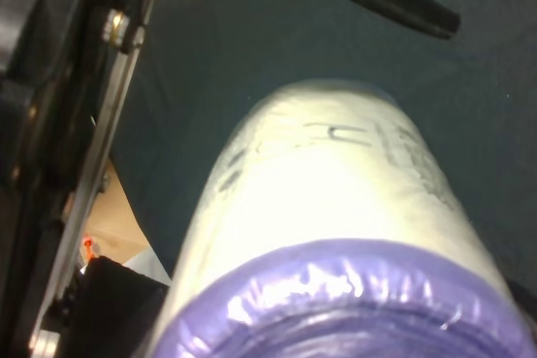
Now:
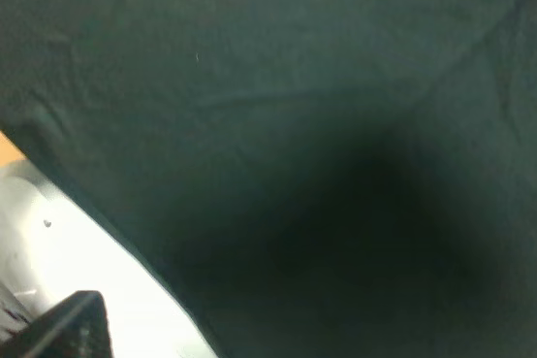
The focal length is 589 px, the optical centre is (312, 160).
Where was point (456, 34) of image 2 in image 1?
out of view
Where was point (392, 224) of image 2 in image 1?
out of view
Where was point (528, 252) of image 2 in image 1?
out of view
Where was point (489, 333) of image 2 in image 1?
out of view
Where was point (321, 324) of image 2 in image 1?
out of view
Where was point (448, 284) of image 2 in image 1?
out of view
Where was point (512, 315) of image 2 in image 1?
out of view
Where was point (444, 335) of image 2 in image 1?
out of view
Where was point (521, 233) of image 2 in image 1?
out of view
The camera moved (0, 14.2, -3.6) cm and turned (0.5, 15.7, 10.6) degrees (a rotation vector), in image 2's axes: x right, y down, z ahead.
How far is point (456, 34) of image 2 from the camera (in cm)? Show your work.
Same point in image 1: out of view, so can't triangulate
Depth by eye: about 42.4 cm
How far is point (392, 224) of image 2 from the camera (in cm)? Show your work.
Same point in image 1: out of view, so can't triangulate
Depth by eye: about 41.2 cm
